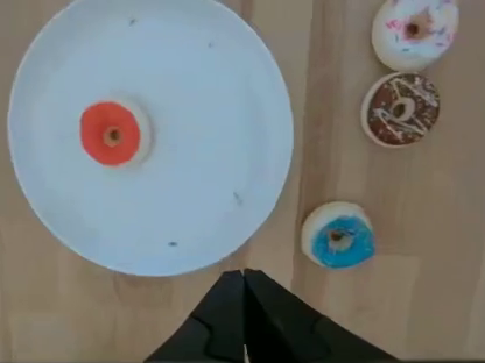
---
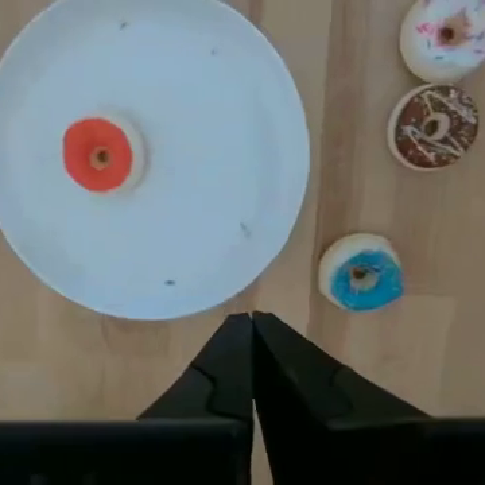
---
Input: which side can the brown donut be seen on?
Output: right
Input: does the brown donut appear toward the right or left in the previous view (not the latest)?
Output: right
